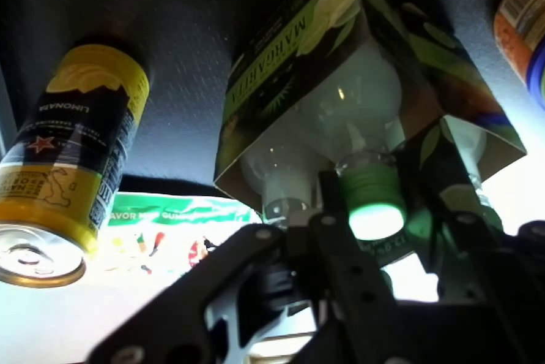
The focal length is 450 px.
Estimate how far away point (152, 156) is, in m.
0.363
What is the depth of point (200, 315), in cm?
9.0
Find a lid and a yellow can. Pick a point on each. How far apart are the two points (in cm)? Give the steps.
Lid: pixel (13, 251), depth: about 20.4 cm
Yellow can: pixel (41, 209), depth: about 19.8 cm
Difference in the image plane: about 2.5 cm
Depth difference = 20.4 - 19.8 = 0.6 cm
Distance = sqrt(difference in the image plane^2 + depth difference^2) = sqrt(2.5^2 + 0.6^2) = 2.6 cm
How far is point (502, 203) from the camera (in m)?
0.425
